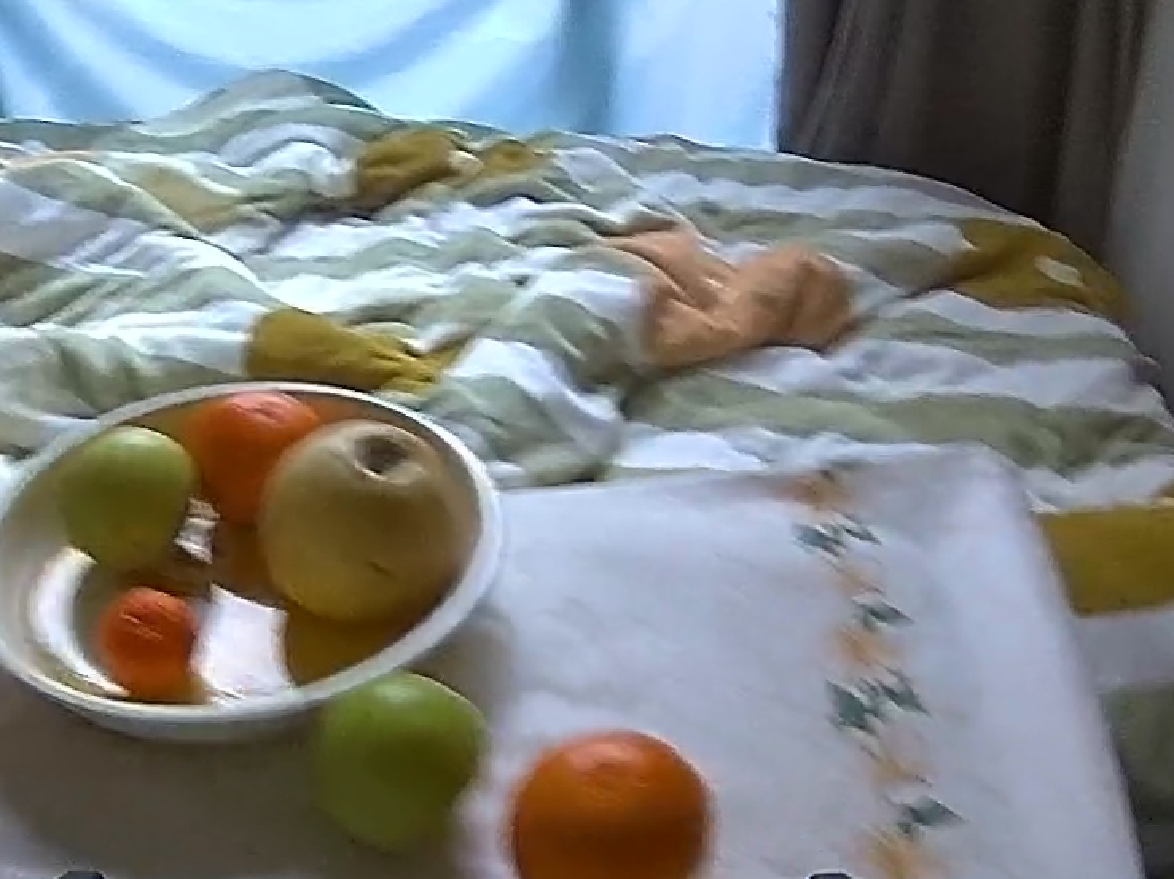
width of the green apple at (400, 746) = 4.7 cm
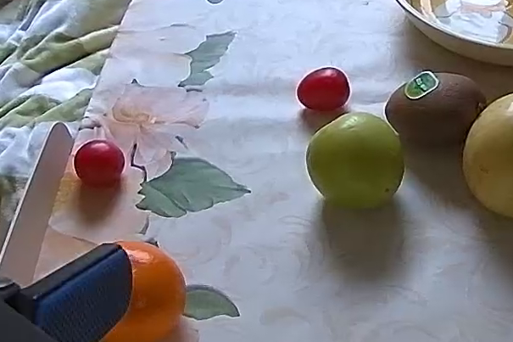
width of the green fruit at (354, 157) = 5.3 cm
